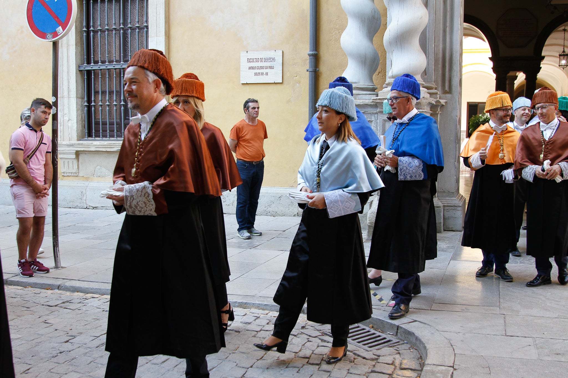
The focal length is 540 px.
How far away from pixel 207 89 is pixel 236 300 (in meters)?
5.93

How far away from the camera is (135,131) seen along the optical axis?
2854 mm

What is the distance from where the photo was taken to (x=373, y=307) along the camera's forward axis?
14.8 ft

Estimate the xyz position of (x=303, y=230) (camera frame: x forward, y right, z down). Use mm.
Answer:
(3578, 129, 276)

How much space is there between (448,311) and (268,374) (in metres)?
1.79

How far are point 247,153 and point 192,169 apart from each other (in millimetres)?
5055

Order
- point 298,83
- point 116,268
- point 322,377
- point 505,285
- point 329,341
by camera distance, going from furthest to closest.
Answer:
point 298,83 → point 505,285 → point 329,341 → point 322,377 → point 116,268

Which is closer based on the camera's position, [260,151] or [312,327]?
[312,327]

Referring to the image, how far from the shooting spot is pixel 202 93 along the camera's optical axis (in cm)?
430

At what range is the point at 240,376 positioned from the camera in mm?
3336

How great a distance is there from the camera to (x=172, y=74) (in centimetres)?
294

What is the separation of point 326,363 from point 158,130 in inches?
74.6

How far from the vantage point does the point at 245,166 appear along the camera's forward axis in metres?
7.80

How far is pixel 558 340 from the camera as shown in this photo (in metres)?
3.77

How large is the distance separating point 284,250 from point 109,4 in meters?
6.69

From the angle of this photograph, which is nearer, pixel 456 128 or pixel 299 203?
pixel 299 203

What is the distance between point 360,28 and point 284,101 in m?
1.97

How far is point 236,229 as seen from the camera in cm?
838

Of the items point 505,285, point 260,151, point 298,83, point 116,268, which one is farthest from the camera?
point 298,83

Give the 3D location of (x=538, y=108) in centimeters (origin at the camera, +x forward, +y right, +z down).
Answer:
(523, 249, -79)

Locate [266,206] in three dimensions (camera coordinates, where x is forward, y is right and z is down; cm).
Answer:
(946, -31, 30)

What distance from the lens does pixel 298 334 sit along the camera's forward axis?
4.08 meters

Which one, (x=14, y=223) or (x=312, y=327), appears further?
(x=14, y=223)
